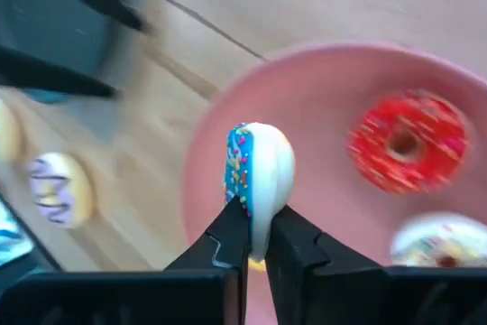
How far does the hand have to reach forward to get level with the tiny pale donut near x=62, y=190? Report lengths in centimeters. Just the number. 16.8
Say the depth of the tiny red sprinkled donut near x=410, y=143. Report lengths in centimeters. Just the number. 14.0
To line the hand up with the tiny red sprinkled donut near x=410, y=143, how far left or right, and how far up or down? Report lengths in centimeters. 7.5 right; 1.5 up
